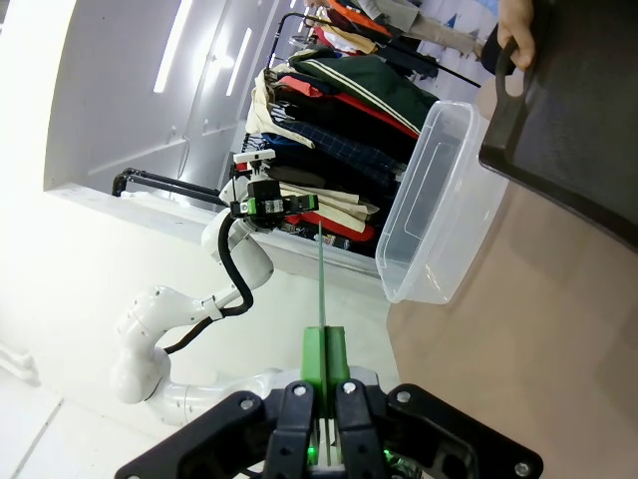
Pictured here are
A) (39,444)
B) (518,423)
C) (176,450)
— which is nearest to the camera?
(176,450)

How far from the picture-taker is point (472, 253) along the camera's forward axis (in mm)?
522

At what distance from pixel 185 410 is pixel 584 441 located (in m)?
0.763

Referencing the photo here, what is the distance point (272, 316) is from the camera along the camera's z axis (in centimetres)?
189.2

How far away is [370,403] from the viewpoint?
0.110 metres

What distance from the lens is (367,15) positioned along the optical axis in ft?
8.550

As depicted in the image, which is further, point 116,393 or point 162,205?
point 162,205

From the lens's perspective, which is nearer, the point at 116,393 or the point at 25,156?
the point at 116,393

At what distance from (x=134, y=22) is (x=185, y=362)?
7.577ft

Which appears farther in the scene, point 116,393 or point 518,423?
point 116,393

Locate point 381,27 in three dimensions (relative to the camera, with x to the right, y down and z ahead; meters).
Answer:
(0.531, -1.906, 2.671)

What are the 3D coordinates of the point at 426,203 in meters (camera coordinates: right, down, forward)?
(0.199, -0.085, 0.650)

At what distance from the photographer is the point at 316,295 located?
1850mm

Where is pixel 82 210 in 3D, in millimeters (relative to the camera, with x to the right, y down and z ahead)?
(-1335, -218, 1713)

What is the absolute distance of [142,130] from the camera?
2.769m

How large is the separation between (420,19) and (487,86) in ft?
8.246

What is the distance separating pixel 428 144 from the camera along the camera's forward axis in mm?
622

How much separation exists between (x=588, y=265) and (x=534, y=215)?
129 mm

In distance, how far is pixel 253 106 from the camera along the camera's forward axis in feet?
5.611

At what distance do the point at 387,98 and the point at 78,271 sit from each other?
6.528 feet

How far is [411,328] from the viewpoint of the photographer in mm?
684

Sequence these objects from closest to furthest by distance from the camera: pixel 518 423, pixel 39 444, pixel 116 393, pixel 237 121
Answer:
1. pixel 518 423
2. pixel 116 393
3. pixel 39 444
4. pixel 237 121

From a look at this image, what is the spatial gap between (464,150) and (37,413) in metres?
3.413
